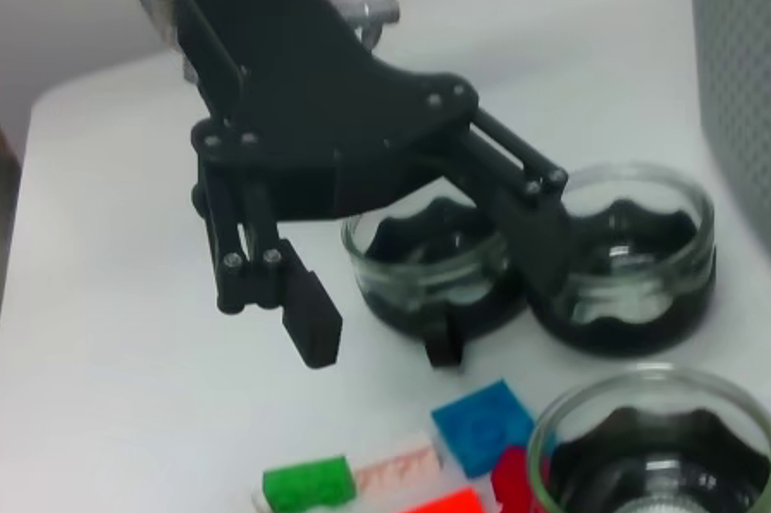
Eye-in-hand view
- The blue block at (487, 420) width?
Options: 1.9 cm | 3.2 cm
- 3.2 cm
